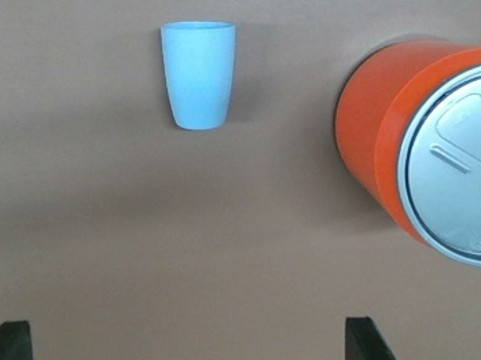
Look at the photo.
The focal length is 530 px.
How far sideways must you move the gripper to be aligned with the grey pull-tab lid at (469, 151)? (Unit: cm) Tell me briefly. Looks like 19.9 cm to the right.
Give the along-axis distance from the fingertip plane to the grey pull-tab lid at (469, 151). (Unit: cm) Tell me briefly. 24.0 cm in the pointing direction.
What is the vertical displacement of the grey pull-tab lid at (469, 151) from the gripper axis in the tool frame? (Unit: cm) Tell me briefly. 1.7 cm up in the tool frame.
